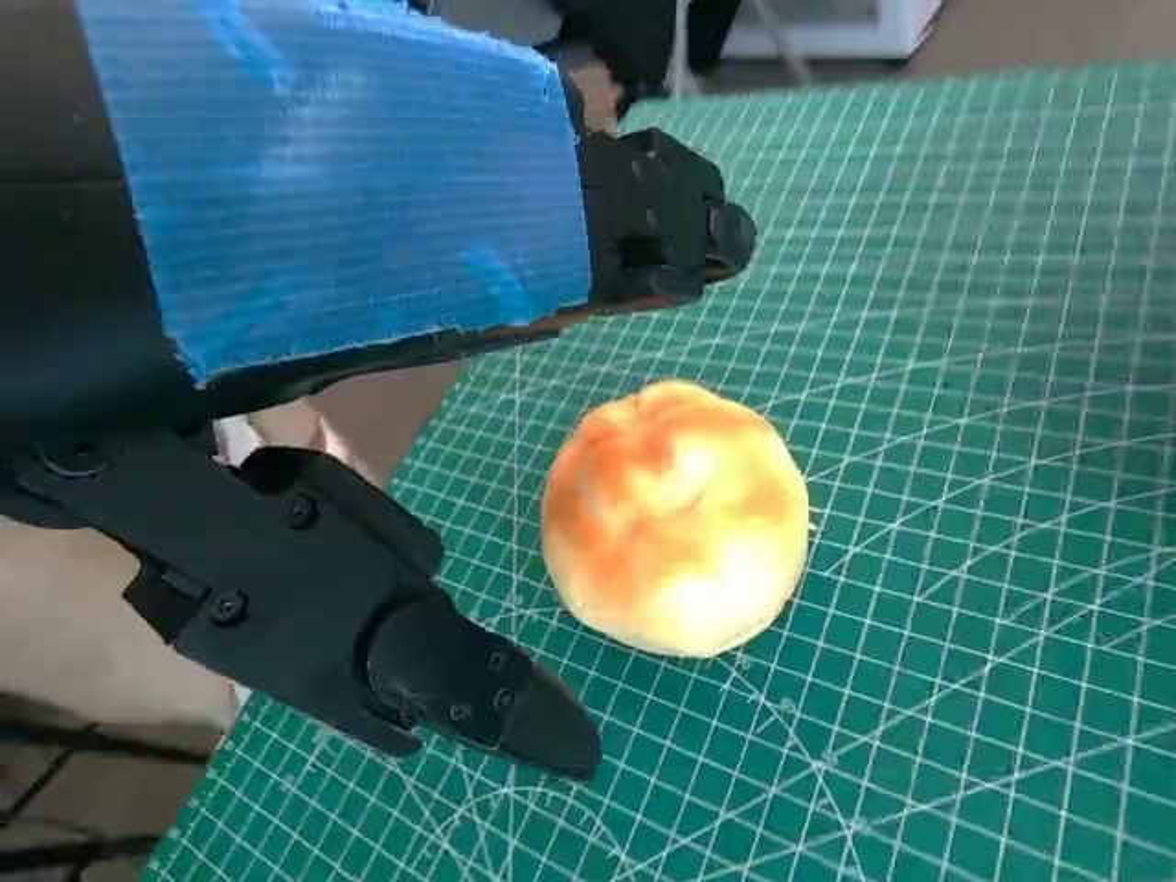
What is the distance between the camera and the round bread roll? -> 7.1 inches.
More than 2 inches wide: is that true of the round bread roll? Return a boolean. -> True
